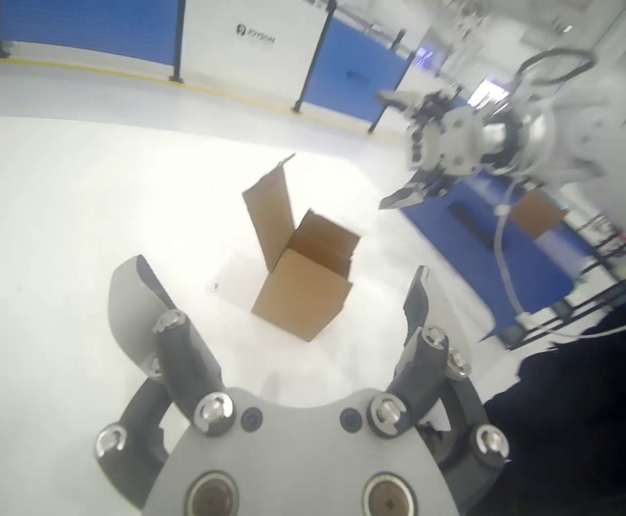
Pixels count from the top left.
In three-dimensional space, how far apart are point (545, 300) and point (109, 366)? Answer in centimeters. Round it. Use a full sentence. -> Measured point to point, point (545, 300) and point (109, 366) are 66 cm apart.
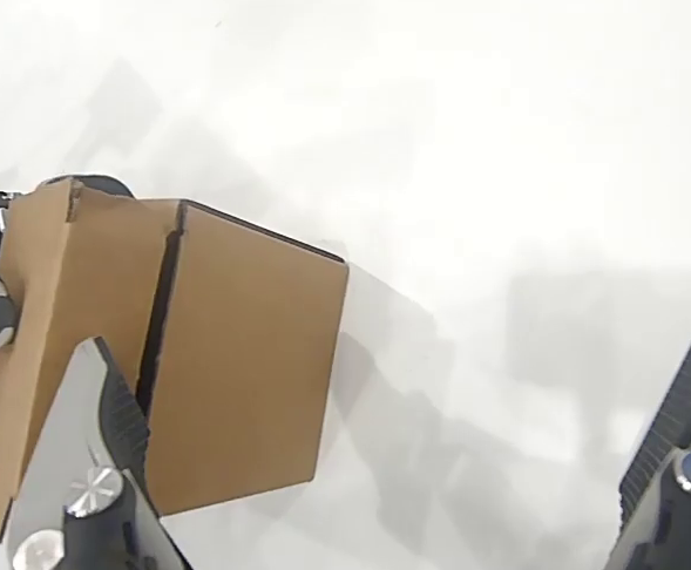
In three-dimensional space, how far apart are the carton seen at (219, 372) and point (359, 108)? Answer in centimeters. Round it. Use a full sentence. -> Measured point to point, the carton seen at (219, 372) and point (359, 108) are 12 cm apart.
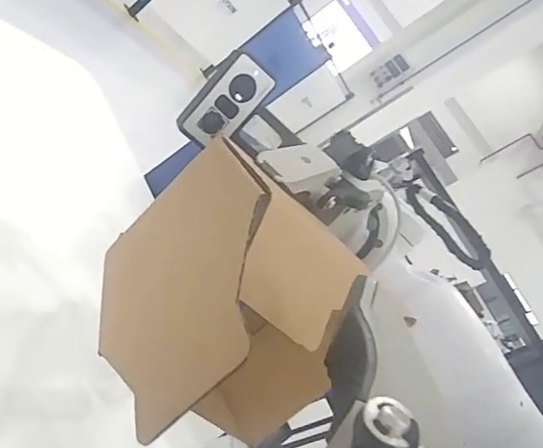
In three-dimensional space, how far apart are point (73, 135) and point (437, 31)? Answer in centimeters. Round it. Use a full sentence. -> Measured point to point, point (73, 135) and point (437, 31) are 607 cm apart.
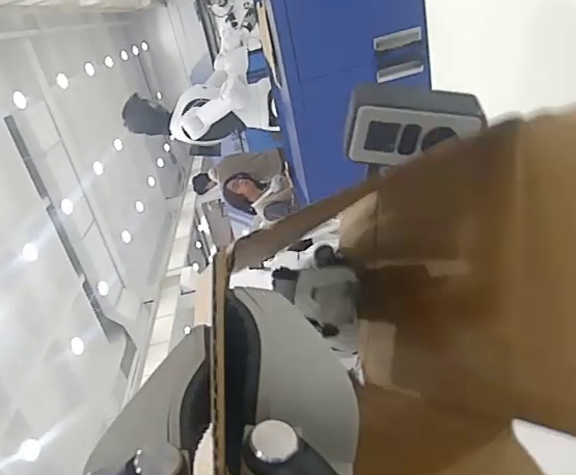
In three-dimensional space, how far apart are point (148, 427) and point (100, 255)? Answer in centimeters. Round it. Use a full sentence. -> Measured point to point, point (148, 427) and point (100, 255) are 689 cm apart.
